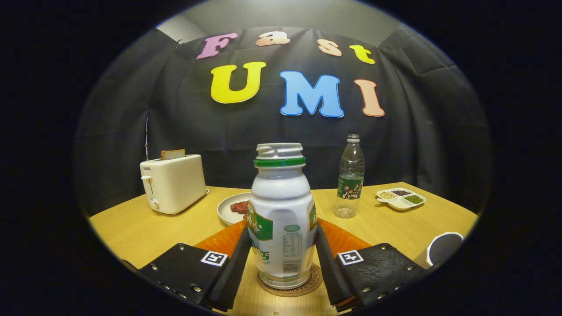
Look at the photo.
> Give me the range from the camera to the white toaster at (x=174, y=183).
Roughly 11.0 inches
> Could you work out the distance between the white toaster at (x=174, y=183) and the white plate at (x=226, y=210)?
Roughly 6.2 inches
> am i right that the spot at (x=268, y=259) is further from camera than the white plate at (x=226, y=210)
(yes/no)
No
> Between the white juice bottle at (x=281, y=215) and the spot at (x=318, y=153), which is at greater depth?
The spot at (x=318, y=153)
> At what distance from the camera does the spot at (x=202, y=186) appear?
Roughly 16.7 inches
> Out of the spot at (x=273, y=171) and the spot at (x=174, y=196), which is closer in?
The spot at (x=273, y=171)
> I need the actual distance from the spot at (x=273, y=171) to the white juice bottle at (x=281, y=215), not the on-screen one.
Roughly 1.3 inches
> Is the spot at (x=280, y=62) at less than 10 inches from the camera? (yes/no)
No
